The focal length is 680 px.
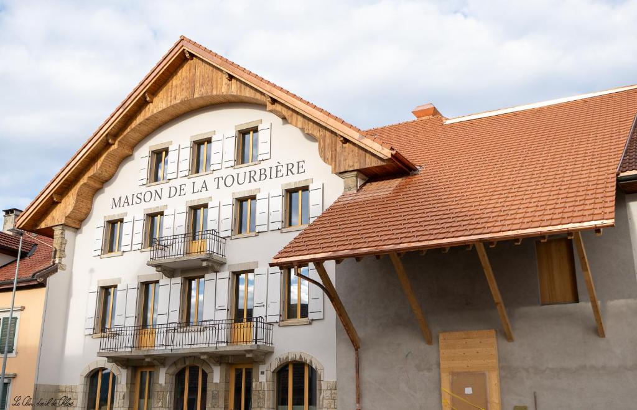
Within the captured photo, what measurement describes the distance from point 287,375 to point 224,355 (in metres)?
1.83

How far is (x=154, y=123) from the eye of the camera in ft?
70.7

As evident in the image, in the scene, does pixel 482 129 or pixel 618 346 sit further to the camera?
pixel 482 129

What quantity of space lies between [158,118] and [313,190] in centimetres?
644

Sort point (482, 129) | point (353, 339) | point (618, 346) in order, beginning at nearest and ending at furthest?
point (618, 346) < point (353, 339) < point (482, 129)

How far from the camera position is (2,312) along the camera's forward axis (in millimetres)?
21469

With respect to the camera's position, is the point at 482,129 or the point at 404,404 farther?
the point at 482,129

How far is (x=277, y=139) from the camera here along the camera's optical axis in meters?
19.2

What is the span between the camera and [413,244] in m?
13.1

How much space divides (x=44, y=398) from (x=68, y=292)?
128 inches

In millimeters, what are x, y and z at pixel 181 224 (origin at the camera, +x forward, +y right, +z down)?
(19828, -4020, 583)

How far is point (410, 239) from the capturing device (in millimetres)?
13336

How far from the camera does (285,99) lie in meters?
18.5

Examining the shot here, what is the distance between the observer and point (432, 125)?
20922 millimetres

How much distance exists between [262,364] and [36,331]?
25.6 feet

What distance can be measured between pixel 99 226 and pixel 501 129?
1263 cm

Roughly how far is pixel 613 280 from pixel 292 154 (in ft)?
29.4

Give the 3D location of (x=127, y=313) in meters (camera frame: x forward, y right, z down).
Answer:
(19.84, -5.61, 3.19)

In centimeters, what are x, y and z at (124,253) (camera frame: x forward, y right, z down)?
(2066, -592, 148)

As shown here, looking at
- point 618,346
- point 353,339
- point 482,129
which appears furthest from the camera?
point 482,129

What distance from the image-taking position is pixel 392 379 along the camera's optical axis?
593 inches

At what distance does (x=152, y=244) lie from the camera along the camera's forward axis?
20531mm
